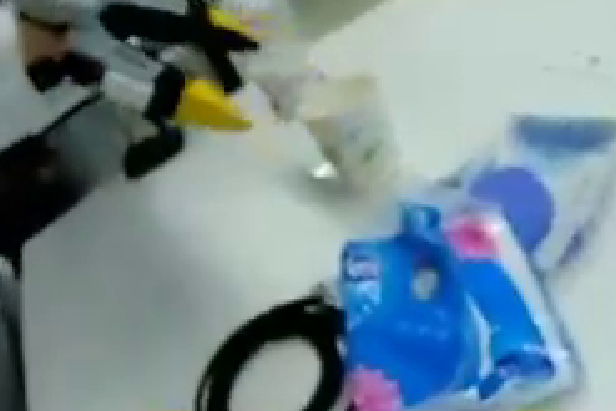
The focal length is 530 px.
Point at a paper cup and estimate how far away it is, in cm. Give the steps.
Position in the image: (367, 163)
Endpoints: (331, 80), (367, 189)
Size in pixels = sqrt((367 - 331)^2 + (189 - 80)^2) = 115 px
True size: about 9.7 cm
Distance = focal length * true size / size in pixels = 530 * 9.7 / 115 = 44.7 cm
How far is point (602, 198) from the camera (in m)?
0.314
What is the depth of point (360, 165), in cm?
41.4
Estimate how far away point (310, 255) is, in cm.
39.8
